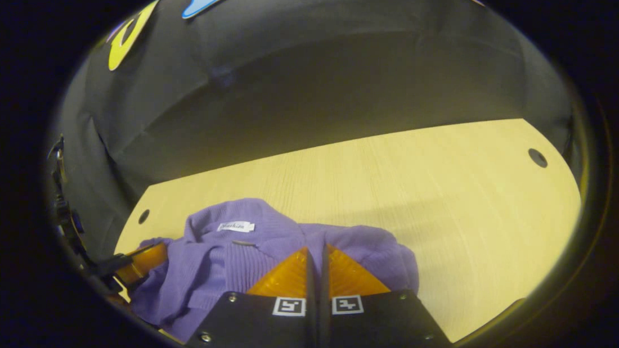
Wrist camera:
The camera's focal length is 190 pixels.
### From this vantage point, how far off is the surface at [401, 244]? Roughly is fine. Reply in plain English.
About 13 cm.

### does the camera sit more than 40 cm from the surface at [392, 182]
No.

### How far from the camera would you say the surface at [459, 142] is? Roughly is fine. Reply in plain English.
It's about 20 cm away.

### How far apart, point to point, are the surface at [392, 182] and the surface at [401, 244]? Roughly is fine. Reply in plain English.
Estimated: 9 cm.

